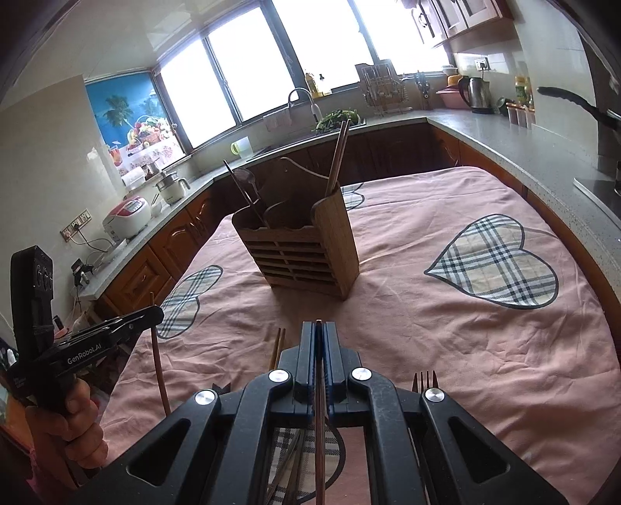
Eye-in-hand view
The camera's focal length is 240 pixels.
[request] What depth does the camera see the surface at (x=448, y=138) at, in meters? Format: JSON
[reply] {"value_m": 0.793}
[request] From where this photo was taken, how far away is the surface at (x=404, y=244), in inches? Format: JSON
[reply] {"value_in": 14.3}
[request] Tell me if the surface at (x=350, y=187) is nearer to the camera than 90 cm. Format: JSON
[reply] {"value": true}
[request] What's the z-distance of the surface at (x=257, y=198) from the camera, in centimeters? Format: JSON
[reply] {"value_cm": 35.8}
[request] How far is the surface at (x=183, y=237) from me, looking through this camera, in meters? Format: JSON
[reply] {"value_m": 1.235}
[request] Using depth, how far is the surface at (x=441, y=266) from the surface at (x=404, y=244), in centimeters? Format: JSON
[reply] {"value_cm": 7.8}
